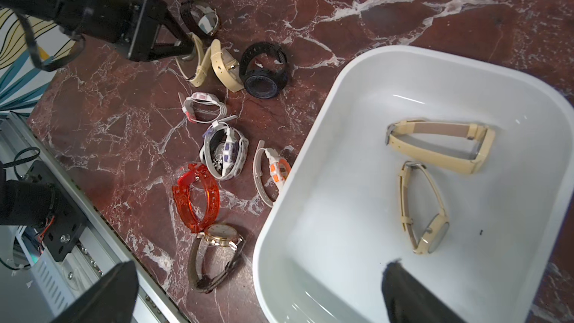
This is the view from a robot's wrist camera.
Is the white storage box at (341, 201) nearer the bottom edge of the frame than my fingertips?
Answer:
no
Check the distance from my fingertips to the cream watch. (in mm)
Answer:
243
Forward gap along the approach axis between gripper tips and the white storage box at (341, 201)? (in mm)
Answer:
143
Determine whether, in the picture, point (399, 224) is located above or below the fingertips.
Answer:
above
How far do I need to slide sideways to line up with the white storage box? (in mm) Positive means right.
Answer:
88
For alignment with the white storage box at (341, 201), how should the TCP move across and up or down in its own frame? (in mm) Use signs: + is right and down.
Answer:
[88, 90]
